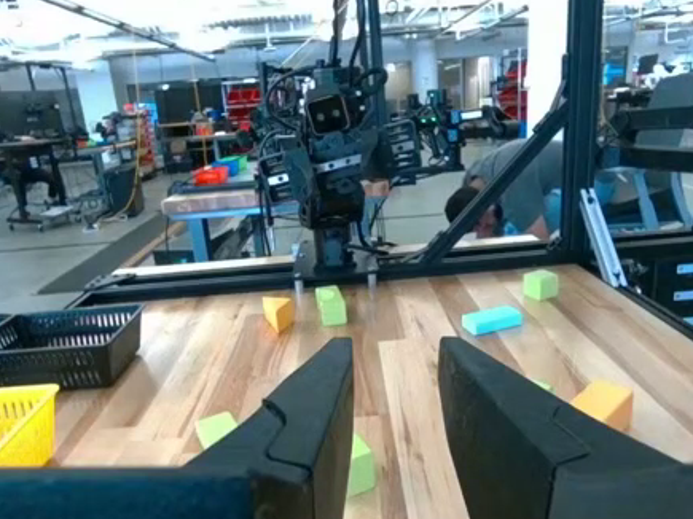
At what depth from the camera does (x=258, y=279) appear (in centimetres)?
77.7

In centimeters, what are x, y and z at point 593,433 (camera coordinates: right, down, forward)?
(3.1, 2.2, 6.4)

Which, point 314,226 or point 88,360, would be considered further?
point 314,226

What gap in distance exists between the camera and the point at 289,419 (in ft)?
0.227

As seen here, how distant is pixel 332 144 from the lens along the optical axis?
0.625 m

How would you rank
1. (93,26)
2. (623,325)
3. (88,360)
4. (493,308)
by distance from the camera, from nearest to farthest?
(88,360) → (623,325) → (493,308) → (93,26)

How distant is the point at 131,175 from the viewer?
4.962m

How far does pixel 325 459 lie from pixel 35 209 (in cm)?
612.2

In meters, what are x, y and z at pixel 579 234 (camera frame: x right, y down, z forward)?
(0.346, -0.036, 0.761)

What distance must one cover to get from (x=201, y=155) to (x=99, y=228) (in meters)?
1.272

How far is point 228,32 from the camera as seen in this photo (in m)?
4.559

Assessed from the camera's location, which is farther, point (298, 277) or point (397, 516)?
point (298, 277)

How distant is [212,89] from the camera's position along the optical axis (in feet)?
15.642

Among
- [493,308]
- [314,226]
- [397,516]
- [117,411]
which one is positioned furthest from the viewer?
[314,226]

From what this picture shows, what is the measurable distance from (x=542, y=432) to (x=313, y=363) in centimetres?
4.1

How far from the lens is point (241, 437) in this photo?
0.065 meters

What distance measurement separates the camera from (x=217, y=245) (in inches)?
79.17

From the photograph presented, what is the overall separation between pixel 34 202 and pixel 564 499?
6.202 meters

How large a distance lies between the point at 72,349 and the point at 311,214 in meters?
0.338

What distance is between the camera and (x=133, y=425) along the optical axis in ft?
1.495

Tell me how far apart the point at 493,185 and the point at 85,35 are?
4.967 metres

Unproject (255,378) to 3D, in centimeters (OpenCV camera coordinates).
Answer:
(-9.2, 12.1, 52.1)
